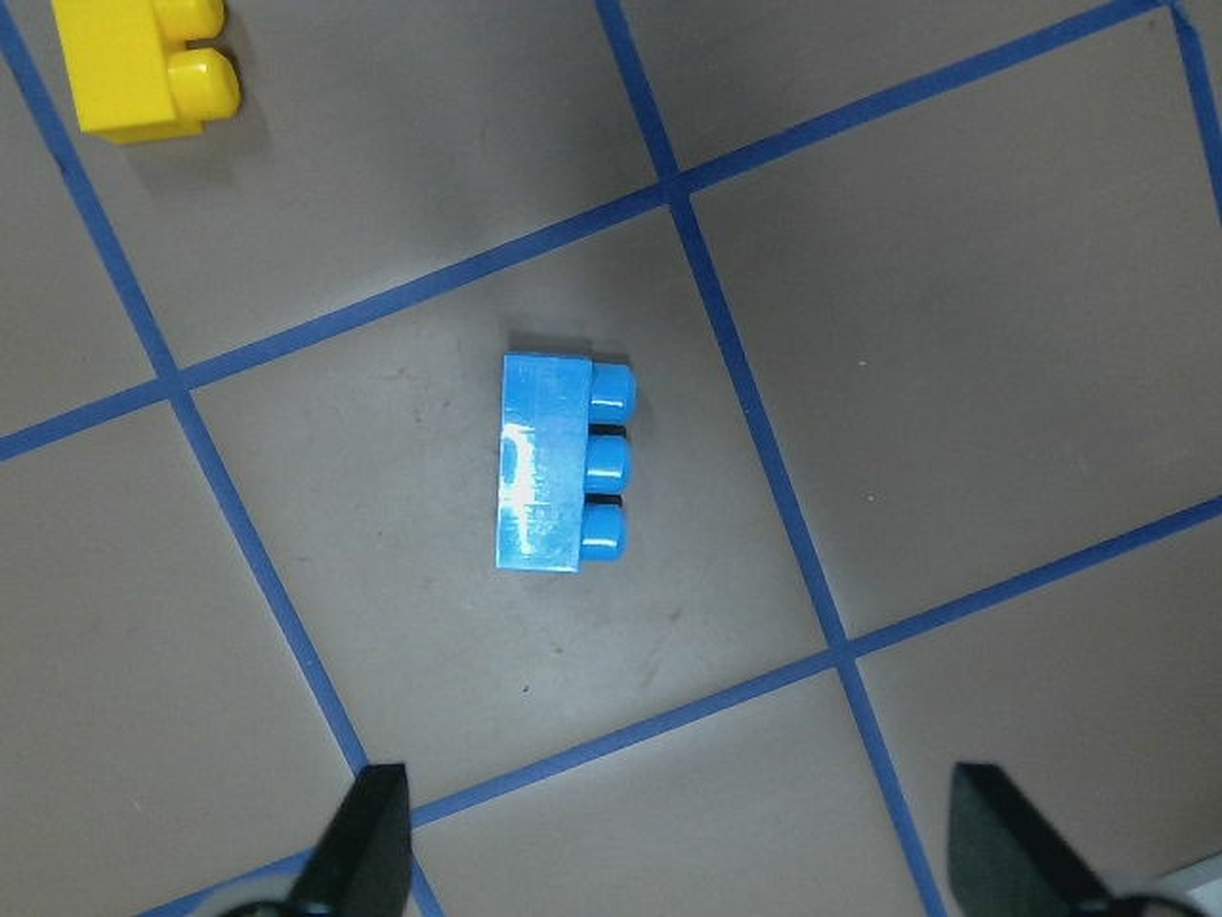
The distance between the camera and the block near [562, 463] comes out to 0.382 m.
In the real world, the longest dimension of the block near [562, 463] is about 0.093 m.
The block near [562, 463] measures 0.057 m across.
